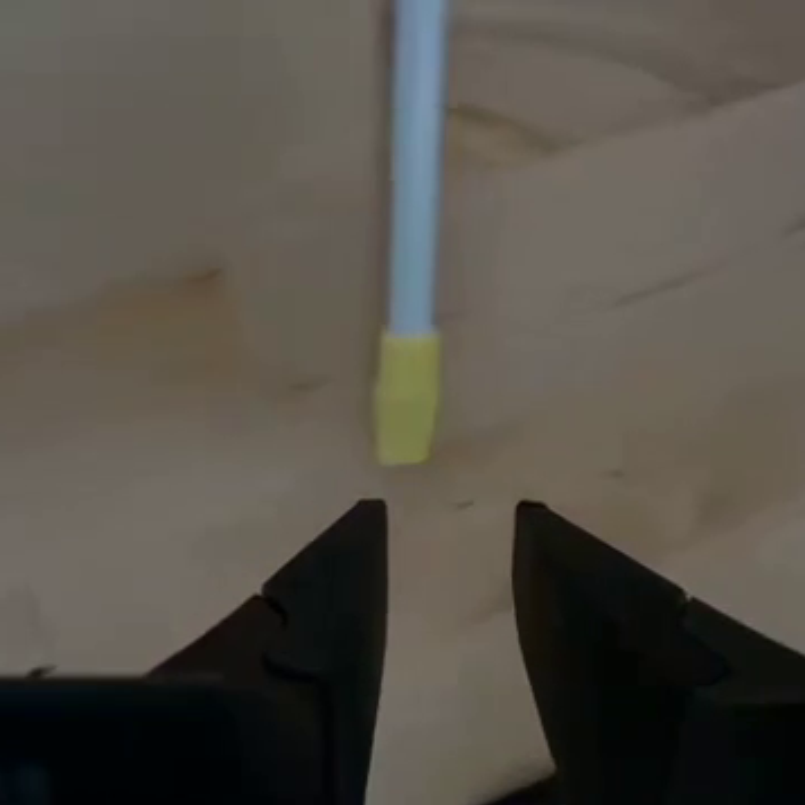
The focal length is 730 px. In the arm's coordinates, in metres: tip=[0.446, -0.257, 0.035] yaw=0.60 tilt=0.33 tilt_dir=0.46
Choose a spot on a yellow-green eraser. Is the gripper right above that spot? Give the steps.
Yellow-green eraser: pixel (409, 375)
Where the gripper would land: (382, 444)
Gap right in the image ≈ 0.005 m
Gap up in the image ≈ 0.014 m
Image right, in the arm's axes = (cos(yaw), sin(yaw)) = (cos(0.60), sin(0.60)) = (0.825, 0.565)
Image up, in the arm's axes = (-sin(yaw), cos(yaw)) = (-0.565, 0.825)
Move = gap right × image right + gap up × image up = 0.005 × (0.825, 0.565) + 0.014 × (-0.565, 0.825) = (-0.004, 0.014) m
Goal = tip + move = (0.446, -0.257) + (-0.004, 0.014) = (0.442, -0.243) m
Length of the move = √((-0.004)² + 0.014²) = 0.015 m
Lined up (within 0.02 m)? 0.015 < 0.02, so yes
